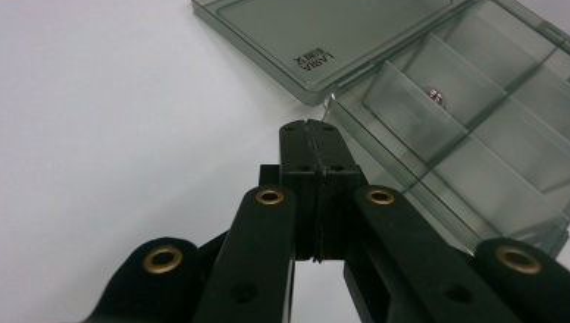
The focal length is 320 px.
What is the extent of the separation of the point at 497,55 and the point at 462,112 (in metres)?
0.057

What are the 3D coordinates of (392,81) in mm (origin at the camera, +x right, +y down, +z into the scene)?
(67, -50, 197)

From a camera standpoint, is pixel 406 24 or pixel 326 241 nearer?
pixel 326 241

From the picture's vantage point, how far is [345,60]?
218mm

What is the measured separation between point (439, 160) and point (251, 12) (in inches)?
7.04

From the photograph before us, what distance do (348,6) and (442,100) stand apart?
0.119 m

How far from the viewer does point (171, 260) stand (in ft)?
0.199

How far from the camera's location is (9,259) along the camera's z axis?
0.488 feet

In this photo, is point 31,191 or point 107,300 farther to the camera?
point 31,191

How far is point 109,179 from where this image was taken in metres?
0.175

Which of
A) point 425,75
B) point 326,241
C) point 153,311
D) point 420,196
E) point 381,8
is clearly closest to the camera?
point 153,311

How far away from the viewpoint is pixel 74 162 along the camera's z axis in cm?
17.6

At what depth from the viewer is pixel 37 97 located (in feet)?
0.622

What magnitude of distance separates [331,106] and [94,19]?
0.601ft

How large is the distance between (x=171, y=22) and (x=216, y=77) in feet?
0.200

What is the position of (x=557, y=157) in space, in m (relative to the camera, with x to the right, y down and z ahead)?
(0.167, -0.002, 0.194)

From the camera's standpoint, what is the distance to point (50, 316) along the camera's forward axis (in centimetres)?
14.1

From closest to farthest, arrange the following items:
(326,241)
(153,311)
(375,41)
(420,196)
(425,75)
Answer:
1. (153,311)
2. (326,241)
3. (420,196)
4. (425,75)
5. (375,41)

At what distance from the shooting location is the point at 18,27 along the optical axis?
0.211 m

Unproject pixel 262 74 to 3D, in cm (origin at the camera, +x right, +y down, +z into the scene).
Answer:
(-1.6, -6.2, 22.7)

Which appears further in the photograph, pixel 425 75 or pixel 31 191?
pixel 425 75

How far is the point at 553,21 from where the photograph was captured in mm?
327

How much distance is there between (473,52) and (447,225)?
0.525ft
